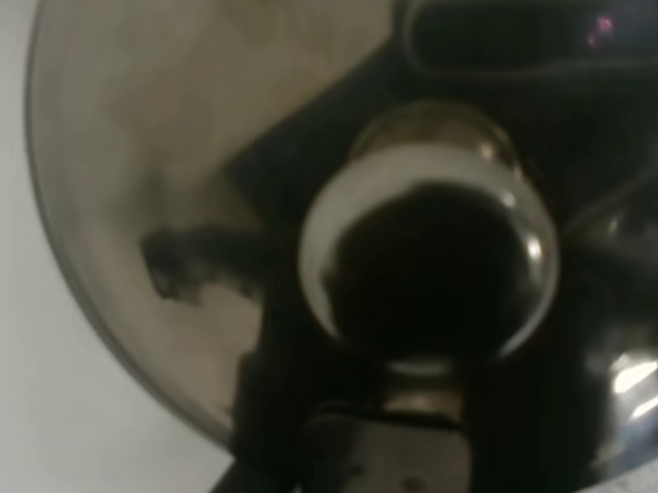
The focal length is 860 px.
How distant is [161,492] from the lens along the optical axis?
20.3cm

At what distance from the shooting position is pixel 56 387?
199 millimetres

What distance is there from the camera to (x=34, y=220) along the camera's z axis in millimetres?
186

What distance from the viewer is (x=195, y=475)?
20.0cm

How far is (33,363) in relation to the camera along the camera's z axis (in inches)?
7.78

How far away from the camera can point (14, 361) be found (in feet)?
0.650

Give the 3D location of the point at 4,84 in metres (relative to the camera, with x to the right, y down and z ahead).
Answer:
(-0.066, -0.033, 0.177)

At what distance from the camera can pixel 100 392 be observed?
0.647 feet

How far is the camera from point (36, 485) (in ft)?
0.684

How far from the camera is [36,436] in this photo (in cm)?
20.4
